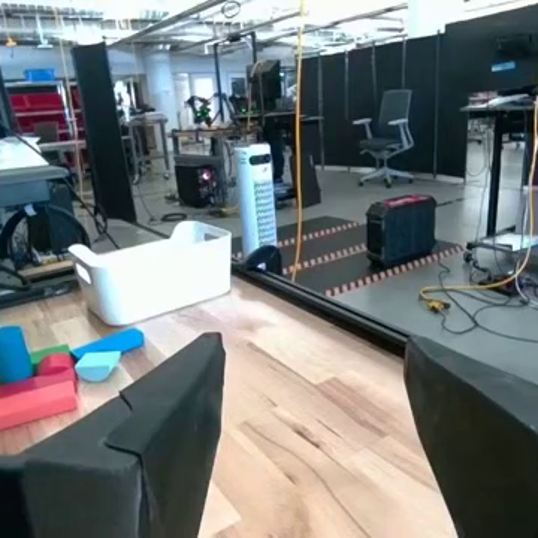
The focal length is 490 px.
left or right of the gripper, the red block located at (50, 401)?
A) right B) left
B
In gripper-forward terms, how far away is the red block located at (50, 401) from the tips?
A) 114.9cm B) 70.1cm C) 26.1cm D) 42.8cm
C
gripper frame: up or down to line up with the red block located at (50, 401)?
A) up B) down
B
